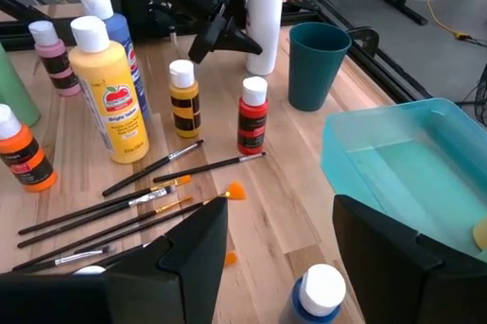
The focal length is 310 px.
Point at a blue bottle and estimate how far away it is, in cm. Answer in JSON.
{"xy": [95, 2], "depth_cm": 30.3}
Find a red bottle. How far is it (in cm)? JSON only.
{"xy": [253, 101], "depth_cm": 33.3}
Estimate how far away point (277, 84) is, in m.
0.505
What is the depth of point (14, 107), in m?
0.370
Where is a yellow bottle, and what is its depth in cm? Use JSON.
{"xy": [97, 58], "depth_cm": 27.2}
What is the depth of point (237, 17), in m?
0.486
